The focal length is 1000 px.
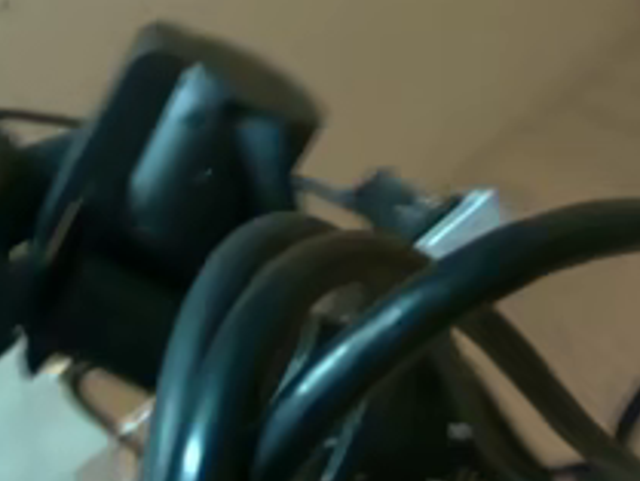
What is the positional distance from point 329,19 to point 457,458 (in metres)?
0.715

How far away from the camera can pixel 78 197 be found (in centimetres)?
32.5

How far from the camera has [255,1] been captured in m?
0.981

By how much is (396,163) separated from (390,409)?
0.764 metres

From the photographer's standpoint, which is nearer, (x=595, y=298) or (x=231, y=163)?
(x=231, y=163)

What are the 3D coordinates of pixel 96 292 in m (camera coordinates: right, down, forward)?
(-0.077, 0.018, 0.337)

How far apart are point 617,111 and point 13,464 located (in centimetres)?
263.9

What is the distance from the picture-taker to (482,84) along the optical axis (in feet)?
3.566

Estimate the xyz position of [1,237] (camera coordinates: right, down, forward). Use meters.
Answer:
(-0.106, -0.001, 0.320)

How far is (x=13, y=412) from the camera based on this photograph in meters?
3.508

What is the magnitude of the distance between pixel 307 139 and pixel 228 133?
0.028 meters

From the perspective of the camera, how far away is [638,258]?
83.9cm

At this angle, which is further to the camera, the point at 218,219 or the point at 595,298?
the point at 595,298

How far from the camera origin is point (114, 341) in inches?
13.46

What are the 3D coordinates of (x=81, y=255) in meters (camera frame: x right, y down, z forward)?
(-0.083, 0.005, 0.336)

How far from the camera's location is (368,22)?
1.025m

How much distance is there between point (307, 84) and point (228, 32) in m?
0.101

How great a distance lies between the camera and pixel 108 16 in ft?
3.085

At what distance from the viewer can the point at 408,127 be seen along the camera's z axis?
107.7 cm

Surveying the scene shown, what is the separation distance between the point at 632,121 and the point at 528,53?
0.143m
